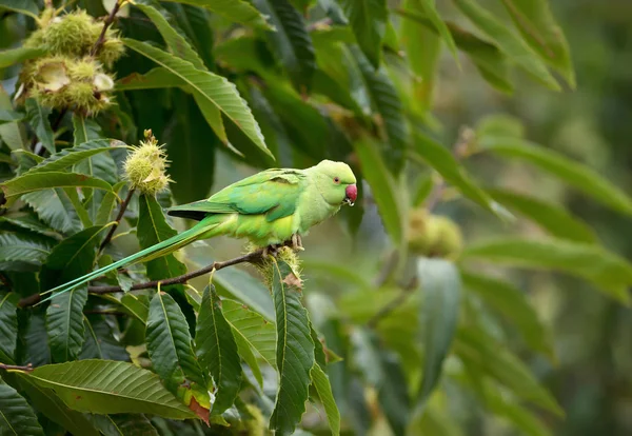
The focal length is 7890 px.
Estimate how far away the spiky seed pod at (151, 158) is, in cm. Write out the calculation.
Endpoints: (148, 129), (148, 193)
Physical span ≈ 6.9 cm
Span in the image = 193 − 129 = 64 px
Distance from the camera = focal length × physical span ÷ span in the image = 7890 × 6.9 ÷ 64 = 850.6 cm
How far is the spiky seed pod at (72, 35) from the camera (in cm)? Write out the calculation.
Endpoints: (43, 31), (100, 31)
Physical span ≈ 6.3 cm
Span in the image = 100 − 43 = 57 px
Distance from the camera = focal length × physical span ÷ span in the image = 7890 × 6.3 ÷ 57 = 872.1 cm
